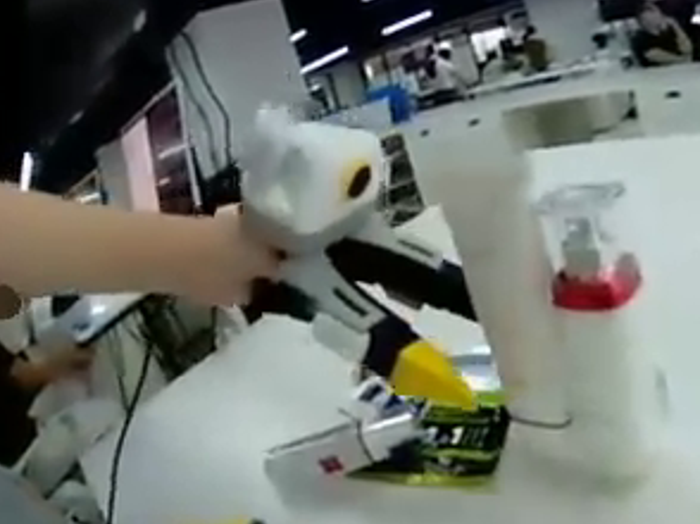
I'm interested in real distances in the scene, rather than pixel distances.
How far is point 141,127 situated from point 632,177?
33.24 inches

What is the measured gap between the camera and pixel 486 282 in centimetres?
24.8

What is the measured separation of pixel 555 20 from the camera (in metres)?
5.01

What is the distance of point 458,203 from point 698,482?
0.659ft

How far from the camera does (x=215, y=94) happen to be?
4682mm

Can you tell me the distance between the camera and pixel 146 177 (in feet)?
2.76

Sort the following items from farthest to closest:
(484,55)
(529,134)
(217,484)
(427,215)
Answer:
(484,55)
(529,134)
(427,215)
(217,484)

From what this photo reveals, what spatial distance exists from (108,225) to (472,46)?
5.73 meters

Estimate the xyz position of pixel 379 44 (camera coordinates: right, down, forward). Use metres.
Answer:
(0.220, -2.542, 5.482)

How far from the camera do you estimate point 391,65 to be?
18.067ft

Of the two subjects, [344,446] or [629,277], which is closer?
[629,277]

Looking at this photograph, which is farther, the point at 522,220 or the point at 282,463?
the point at 282,463

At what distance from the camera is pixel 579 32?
4928mm

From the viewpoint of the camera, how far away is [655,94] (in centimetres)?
189.0

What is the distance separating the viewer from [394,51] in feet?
17.97

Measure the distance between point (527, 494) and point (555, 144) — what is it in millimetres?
3061

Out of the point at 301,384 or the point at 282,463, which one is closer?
the point at 282,463

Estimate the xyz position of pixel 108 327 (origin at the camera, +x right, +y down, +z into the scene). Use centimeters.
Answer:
(-32.6, 7.7, 60.2)

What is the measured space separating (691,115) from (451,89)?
132.90 inches

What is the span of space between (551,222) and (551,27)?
597.1 cm

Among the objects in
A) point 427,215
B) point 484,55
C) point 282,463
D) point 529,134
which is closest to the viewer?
point 282,463

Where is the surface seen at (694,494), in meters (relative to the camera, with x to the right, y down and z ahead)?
(0.174, 0.124, 0.195)

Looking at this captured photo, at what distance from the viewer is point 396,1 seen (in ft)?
17.39
